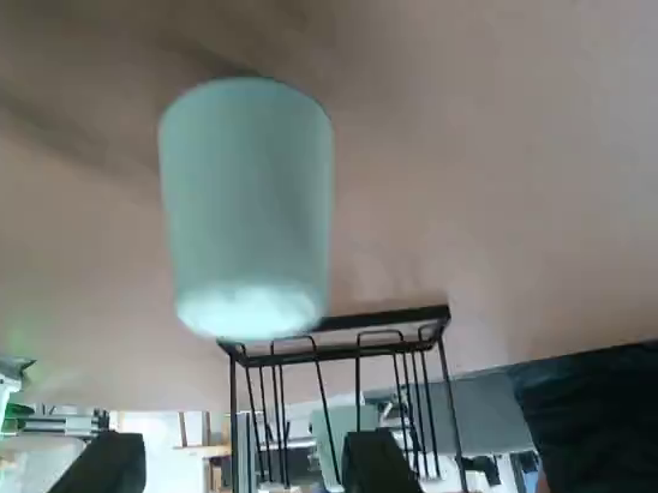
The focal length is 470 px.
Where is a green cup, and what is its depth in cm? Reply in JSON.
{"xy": [244, 204], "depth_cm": 15.9}
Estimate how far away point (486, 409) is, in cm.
137.7
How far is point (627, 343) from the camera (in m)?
0.620
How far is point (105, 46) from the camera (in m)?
0.154
